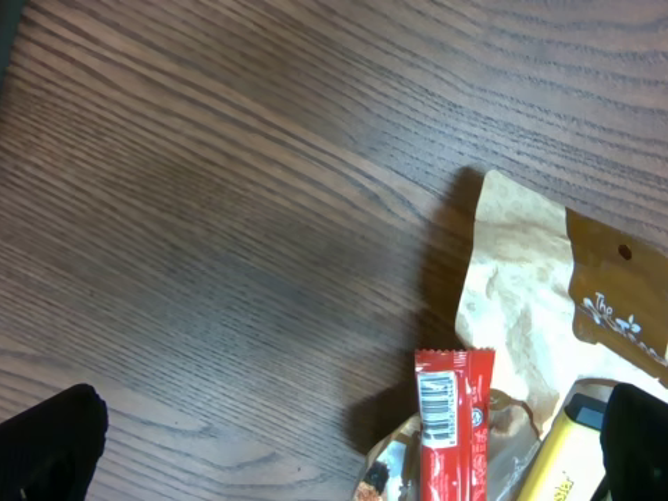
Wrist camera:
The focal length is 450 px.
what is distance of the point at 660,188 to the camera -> Around 8.5 inches
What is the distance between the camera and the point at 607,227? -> Around 8.4 inches
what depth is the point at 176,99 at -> Around 8.1 inches
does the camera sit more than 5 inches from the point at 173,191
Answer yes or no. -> Yes
